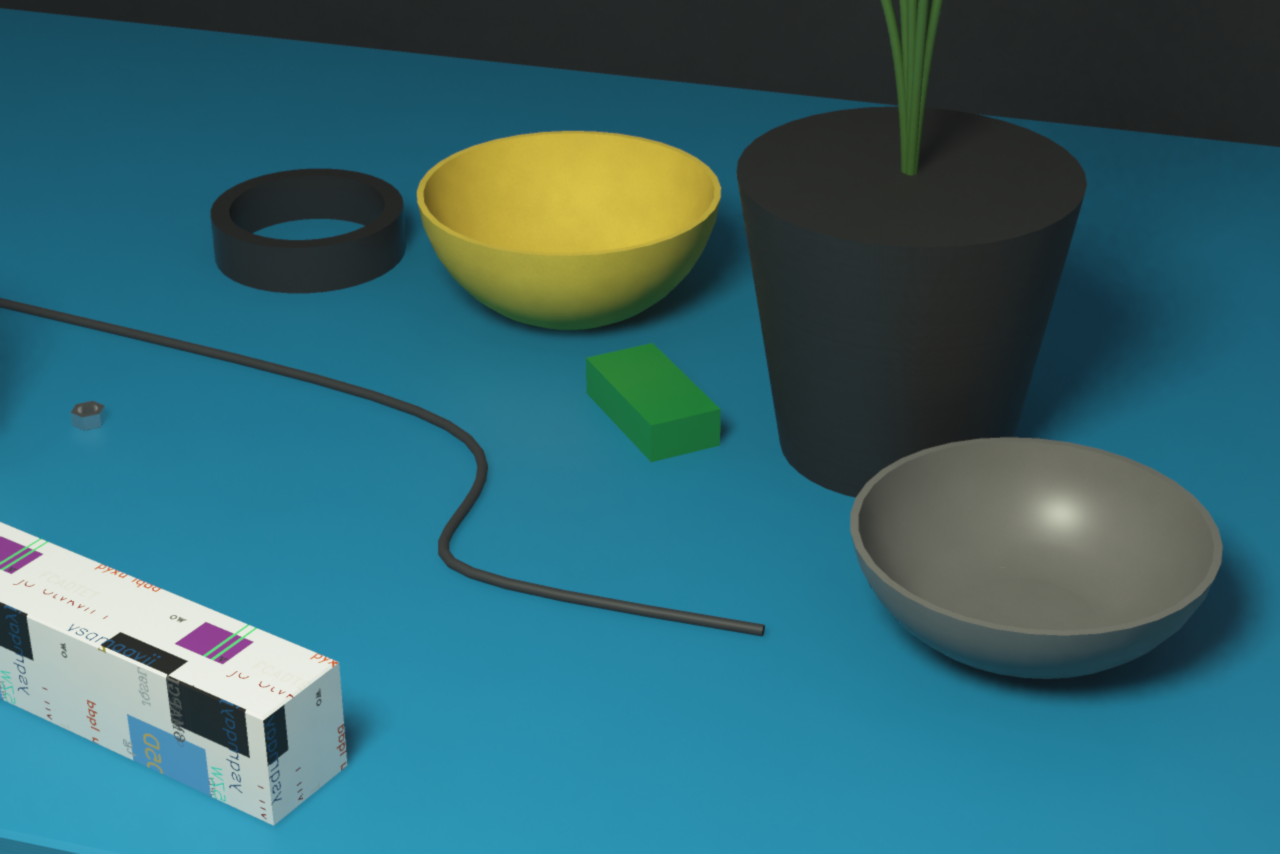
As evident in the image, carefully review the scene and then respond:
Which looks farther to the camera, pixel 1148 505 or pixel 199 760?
pixel 1148 505

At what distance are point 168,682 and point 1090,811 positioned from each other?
0.31m

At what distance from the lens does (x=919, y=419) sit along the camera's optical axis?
923 mm

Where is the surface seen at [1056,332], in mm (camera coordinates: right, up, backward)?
(193, 44, -1081)

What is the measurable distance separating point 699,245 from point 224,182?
0.30 metres

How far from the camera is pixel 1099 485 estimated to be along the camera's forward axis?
0.90 meters

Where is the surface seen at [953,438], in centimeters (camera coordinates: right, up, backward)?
(12.5, -0.5, -93.3)

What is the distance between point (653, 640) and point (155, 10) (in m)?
0.72

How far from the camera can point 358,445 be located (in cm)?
99.2

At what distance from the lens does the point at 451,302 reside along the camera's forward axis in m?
1.11

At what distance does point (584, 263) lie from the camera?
102.4cm

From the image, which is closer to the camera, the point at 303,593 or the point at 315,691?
the point at 315,691

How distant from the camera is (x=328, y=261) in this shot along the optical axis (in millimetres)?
1111

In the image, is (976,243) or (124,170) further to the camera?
(124,170)

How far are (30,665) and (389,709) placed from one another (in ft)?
0.41

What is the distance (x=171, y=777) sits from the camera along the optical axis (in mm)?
796

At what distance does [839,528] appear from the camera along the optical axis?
0.93 meters
